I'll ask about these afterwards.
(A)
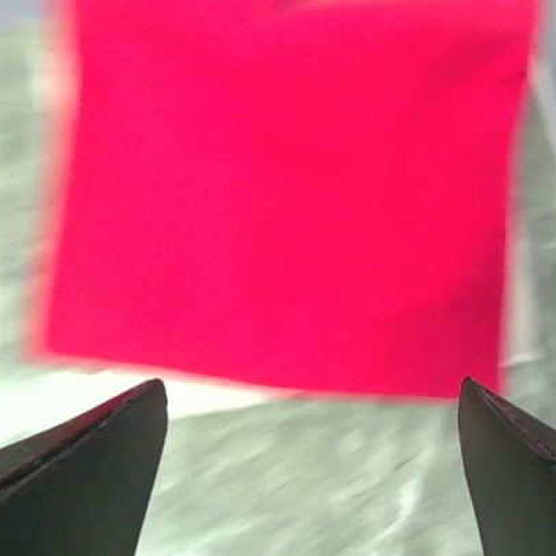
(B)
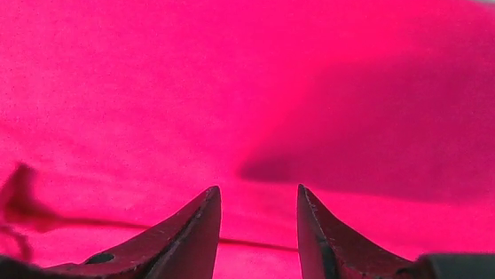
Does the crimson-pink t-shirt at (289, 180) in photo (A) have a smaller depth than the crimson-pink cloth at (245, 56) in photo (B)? no
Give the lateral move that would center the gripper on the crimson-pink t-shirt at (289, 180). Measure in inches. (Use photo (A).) 0.7 inches left
